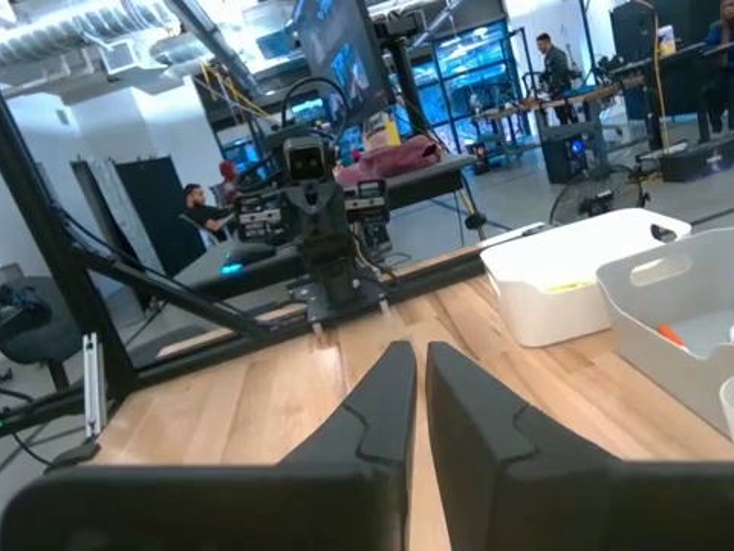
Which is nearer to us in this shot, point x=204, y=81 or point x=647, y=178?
Closer: point x=647, y=178
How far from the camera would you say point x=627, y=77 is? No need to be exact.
Roughly 4.4 m from the viewpoint.
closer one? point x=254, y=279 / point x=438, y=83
I'd say point x=254, y=279.
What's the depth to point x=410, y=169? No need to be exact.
Its depth is about 1.1 m.
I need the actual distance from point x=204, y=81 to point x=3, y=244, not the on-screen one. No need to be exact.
About 2.5 m, straight-line.
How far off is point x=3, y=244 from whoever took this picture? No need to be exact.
Around 4.7 m.
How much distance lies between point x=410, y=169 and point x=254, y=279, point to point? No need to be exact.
It's about 0.4 m.
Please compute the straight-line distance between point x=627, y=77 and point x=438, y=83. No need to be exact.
~1.7 m
